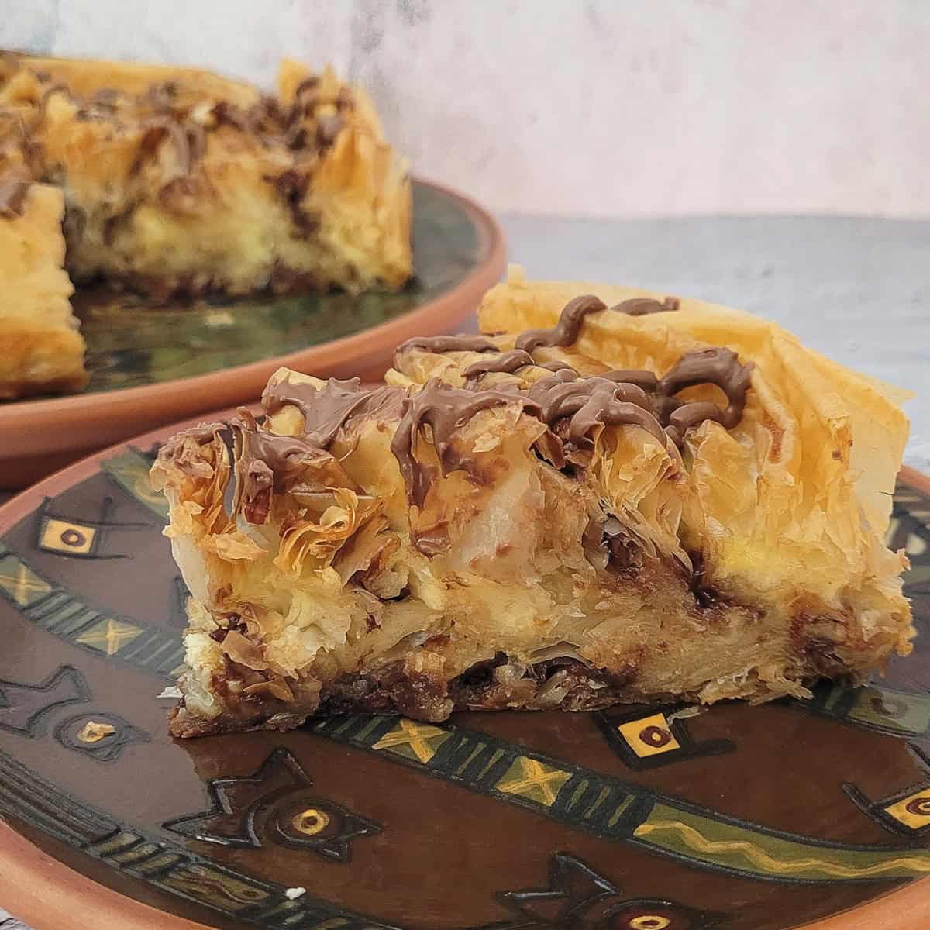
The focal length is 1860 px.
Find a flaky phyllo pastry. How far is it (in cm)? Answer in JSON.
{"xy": [542, 521], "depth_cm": 29.2}
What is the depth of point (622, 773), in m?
0.285
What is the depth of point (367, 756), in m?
0.288
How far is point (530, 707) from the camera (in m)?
0.303
